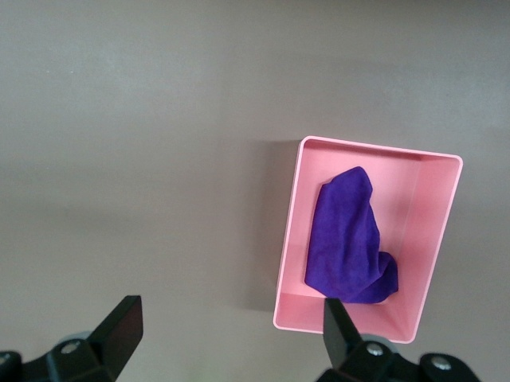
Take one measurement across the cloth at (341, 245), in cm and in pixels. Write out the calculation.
Actual span ~ 24.3 cm
Edges: (322, 185), (360, 303)
Span in the image = sqrt((360 - 322)**2 + (303 - 185)**2) = 124 px
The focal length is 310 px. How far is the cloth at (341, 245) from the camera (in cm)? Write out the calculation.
Distance from the camera = focal length * actual span / span in the image = 310 * 24.3 / 124 = 60.8 cm
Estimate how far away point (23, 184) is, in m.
0.569
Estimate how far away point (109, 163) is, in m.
0.557
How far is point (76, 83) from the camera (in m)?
0.530
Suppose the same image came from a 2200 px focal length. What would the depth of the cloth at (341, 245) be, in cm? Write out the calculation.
Distance from the camera = focal length * actual span / span in the image = 2200 * 24.3 / 124 = 431.1 cm
